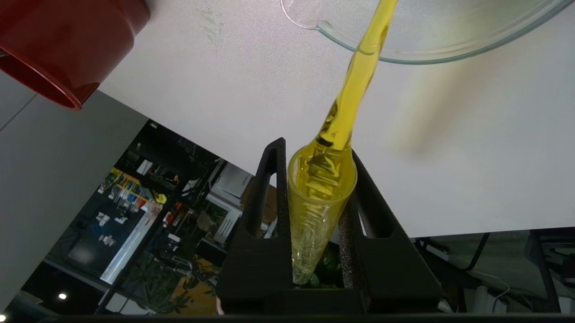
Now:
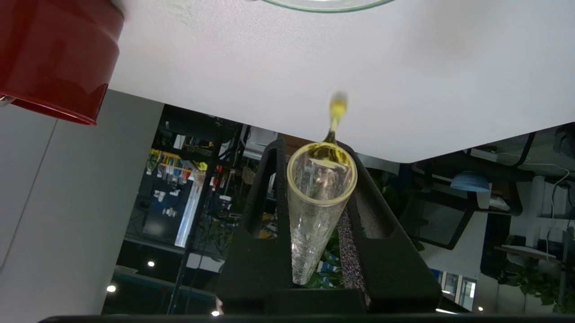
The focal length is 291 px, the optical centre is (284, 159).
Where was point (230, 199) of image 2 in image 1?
[178, 240]
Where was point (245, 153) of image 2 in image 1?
[208, 197]
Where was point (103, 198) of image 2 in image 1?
[42, 202]
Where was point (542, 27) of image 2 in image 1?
[551, 125]
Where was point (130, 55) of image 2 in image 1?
[136, 59]
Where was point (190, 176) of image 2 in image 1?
[144, 206]
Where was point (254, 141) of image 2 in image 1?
[221, 186]
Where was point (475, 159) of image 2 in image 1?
[430, 255]
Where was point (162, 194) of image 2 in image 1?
[106, 218]
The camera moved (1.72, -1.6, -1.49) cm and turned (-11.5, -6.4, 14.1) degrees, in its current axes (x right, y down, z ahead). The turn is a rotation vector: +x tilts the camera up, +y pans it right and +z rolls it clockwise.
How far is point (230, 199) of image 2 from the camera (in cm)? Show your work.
Same point in image 1: (178, 240)
Lens distortion: small
With the camera's turn undone = (178, 240) rotated by (11.5, 6.4, -14.1) degrees = (231, 196)
Shift in y = 196 - 199 = -3 px, too small to triangulate
Depth by eye ≈ 269.8 cm
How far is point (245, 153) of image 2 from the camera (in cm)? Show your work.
Same point in image 1: (208, 197)
Lens distortion: small
With the camera's turn undone = (208, 197) rotated by (11.5, 6.4, -14.1) degrees = (246, 152)
Shift in x = 246 - 245 = 1 px, too small to triangulate
Depth by eye ≈ 296.1 cm
